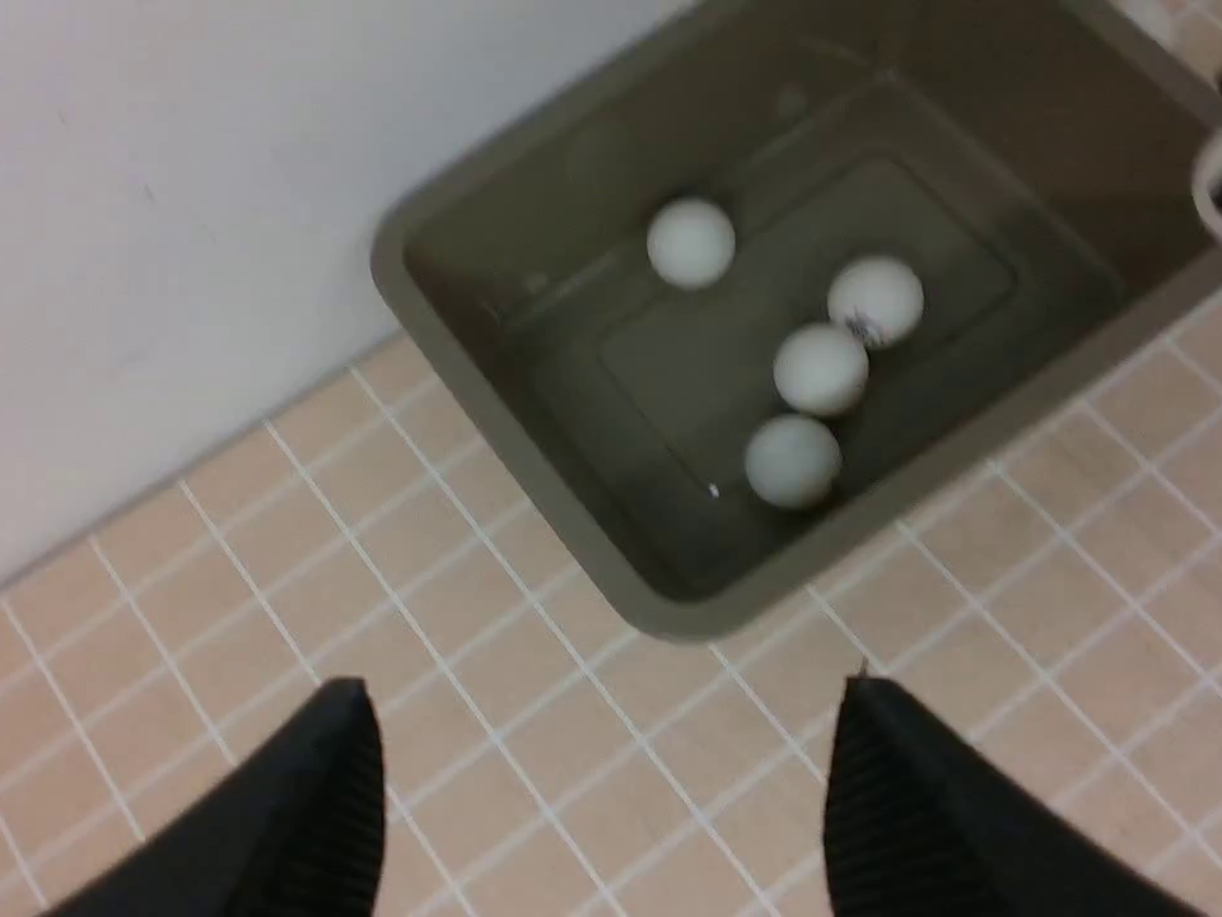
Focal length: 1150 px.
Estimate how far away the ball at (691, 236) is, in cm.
51.1
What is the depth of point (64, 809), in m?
0.50
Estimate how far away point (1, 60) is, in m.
0.32
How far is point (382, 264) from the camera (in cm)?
46.3
